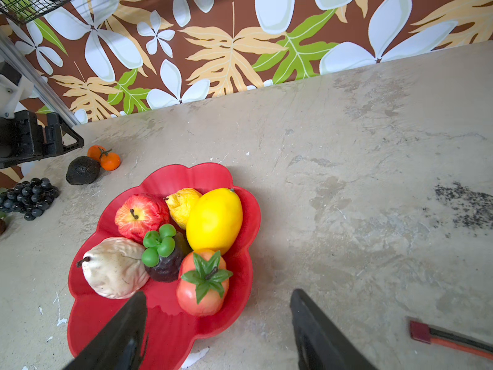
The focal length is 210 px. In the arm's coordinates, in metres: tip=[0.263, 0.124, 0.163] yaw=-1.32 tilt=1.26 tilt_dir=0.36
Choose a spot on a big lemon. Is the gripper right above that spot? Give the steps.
Big lemon: at (214, 224)
Going straight down, the gripper lands at: (265, 353)
Gap right in the picture ≈ -0.029 m
Gap up in the picture ≈ 0.101 m
Picture right, in the arm's axes = (cos(yaw), sin(yaw)) = (cos(-1.32), sin(-1.32)) = (0.248, -0.969)
Picture up, in the arm's axes = (-sin(yaw), cos(yaw)) = (0.969, 0.248)
Move = gap right × picture right + gap up × picture up = -0.029 × (0.248, -0.969) + 0.101 × (0.969, 0.248) = (0.091, 0.053) m
New position = tip + move = (0.263, 0.124) + (0.091, 0.053) = (0.354, 0.177) m
Distance to move = √(0.091² + 0.053²) = 0.105 m
Lined up (within 0.02 m)? 0.105 ≥ 0.02, so no
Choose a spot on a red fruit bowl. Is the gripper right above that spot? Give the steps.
Red fruit bowl: at (173, 329)
Going straight down, the gripper lands at: (265, 353)
Gap right in the picture ≈ -0.095 m
Gap up in the picture ≈ 0.023 m
Picture right, in the arm's axes = (cos(yaw), sin(yaw)) = (cos(-1.32), sin(-1.32)) = (0.248, -0.969)
Picture up, in the arm's axes = (-sin(yaw), cos(yaw)) = (0.969, 0.248)
Move = gap right × picture right + gap up × picture up = -0.095 × (0.248, -0.969) + 0.023 × (0.969, 0.248) = (-0.001, 0.098) m
New position = tip + move = (0.263, 0.124) + (-0.001, 0.098) = (0.262, 0.222) m
Distance to move = √((-0.001)² + 0.098²) = 0.098 m
Lined up (within 0.02 m)? 0.098 ≥ 0.02, so no
